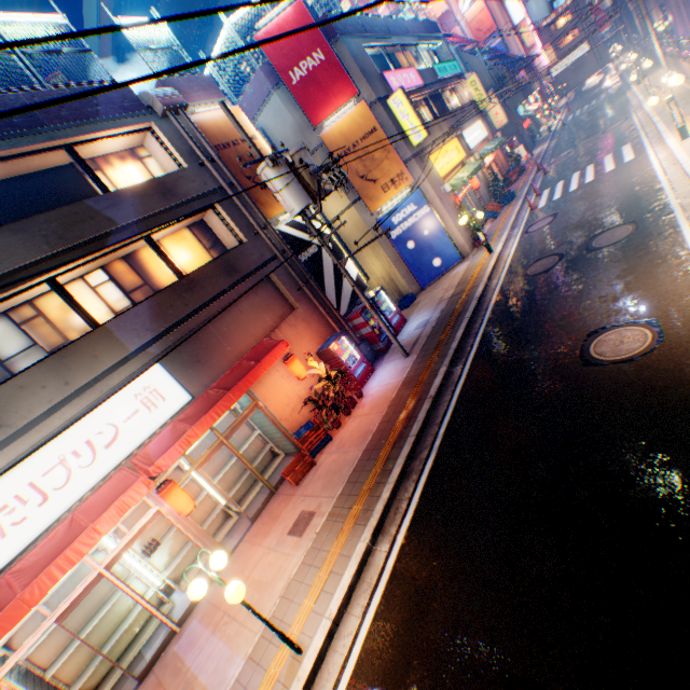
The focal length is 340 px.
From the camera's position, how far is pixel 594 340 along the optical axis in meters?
7.59

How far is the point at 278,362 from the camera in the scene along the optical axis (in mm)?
11922

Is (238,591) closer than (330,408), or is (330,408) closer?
(238,591)

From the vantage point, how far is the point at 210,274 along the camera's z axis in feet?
36.7

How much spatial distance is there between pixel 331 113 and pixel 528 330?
1345 centimetres

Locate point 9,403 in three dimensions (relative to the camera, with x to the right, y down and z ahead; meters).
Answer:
(-7.12, 1.25, 7.31)

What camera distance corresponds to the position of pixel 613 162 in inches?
647

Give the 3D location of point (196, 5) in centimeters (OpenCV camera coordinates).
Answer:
(-1030, -2356, 2397)

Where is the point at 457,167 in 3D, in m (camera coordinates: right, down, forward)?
(7.20, -11.34, 22.06)

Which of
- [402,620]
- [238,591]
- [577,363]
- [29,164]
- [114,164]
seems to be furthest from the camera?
[114,164]

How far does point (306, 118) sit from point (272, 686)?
62.5ft

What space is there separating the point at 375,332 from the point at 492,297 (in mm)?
4659

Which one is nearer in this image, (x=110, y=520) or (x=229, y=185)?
(x=110, y=520)

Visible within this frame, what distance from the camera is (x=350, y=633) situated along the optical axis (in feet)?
18.6

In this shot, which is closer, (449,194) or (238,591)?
(238,591)

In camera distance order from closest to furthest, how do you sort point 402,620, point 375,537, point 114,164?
point 402,620, point 375,537, point 114,164

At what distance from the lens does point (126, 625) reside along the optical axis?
8594 mm

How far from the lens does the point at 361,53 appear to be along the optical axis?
54.4 feet

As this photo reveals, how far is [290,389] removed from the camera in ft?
39.1

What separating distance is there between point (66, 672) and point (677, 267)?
16847 millimetres

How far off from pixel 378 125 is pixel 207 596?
19.1m

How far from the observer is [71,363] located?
8188 millimetres

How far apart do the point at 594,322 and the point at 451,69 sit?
25.8 metres
